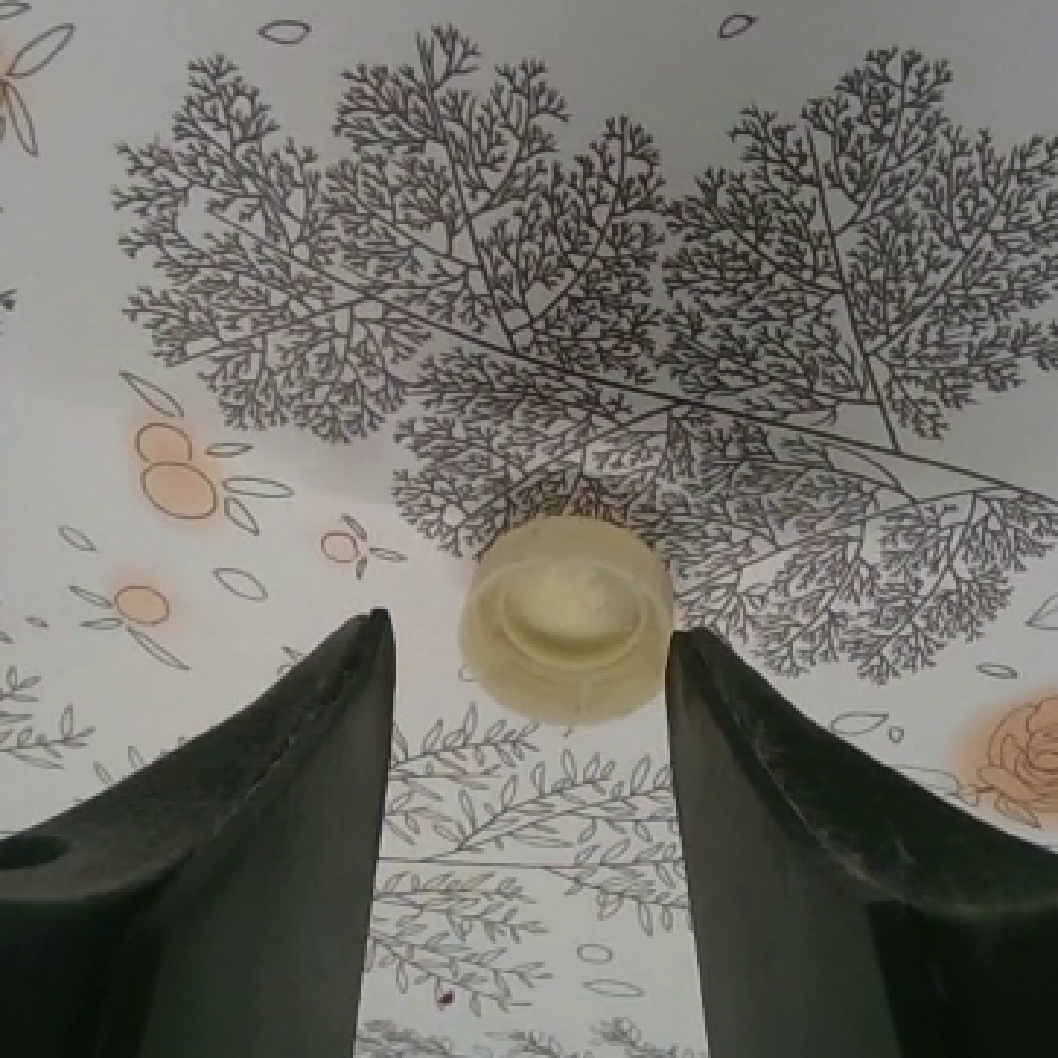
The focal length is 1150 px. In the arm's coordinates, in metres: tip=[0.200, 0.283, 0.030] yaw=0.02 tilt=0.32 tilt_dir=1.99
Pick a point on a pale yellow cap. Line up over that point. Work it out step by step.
Pale yellow cap: pixel (563, 613)
Going straight down, the gripper lands at: (542, 586)
Offset right in the picture ≈ 0.003 m
Offset up in the picture ≈ -0.005 m
Picture right, in the arm's axes = (cos(yaw), sin(yaw)) = (cos(0.02), sin(0.02)) = (1.000, 0.020)
Picture up, in the arm's axes = (-sin(yaw), cos(yaw)) = (-0.020, 1.000)
Move = offset right × picture right + offset up × picture up = 0.003 × (1.000, 0.020) + (-0.005) × (-0.020, 1.000) = (0.003, -0.005) m
New position = tip + move = (0.200, 0.283) + (0.003, -0.005) = (0.203, 0.278) m
Length of the move = √(0.003² + (-0.005)²) = 0.006 m
Lined up before the move (within 0.02 m)? 0.006 < 0.02, so yes
